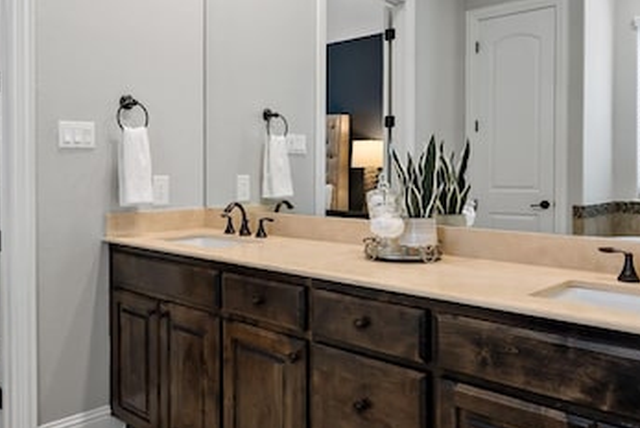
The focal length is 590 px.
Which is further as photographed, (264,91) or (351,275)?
(264,91)

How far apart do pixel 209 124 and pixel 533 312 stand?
1.87 m

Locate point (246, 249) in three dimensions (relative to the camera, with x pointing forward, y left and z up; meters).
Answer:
(2.11, 0.27, -0.12)

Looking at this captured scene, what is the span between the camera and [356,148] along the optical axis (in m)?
2.26

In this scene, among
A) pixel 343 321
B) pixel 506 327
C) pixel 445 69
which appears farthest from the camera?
pixel 445 69

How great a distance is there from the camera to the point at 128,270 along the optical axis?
2.31m

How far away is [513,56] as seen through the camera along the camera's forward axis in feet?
5.53

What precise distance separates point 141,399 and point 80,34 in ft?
4.70

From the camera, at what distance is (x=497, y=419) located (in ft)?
4.27

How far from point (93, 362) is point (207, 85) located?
51.3 inches

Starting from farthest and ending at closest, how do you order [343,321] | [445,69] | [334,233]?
[334,233] > [445,69] > [343,321]

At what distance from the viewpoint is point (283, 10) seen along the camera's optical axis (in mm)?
2551

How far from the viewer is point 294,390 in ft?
5.50

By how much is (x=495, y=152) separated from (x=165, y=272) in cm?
119

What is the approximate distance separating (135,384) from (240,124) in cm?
119

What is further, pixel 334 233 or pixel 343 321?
pixel 334 233

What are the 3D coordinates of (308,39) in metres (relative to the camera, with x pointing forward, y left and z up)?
(2.47, 0.05, 0.75)

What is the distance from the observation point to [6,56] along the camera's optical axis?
2.06m

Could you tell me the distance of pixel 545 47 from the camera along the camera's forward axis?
1.62 m

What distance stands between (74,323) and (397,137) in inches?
57.0

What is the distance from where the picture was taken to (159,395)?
216 cm

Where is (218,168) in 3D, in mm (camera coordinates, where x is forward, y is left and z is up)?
(2726, 478, 215)

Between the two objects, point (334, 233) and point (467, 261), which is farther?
point (334, 233)
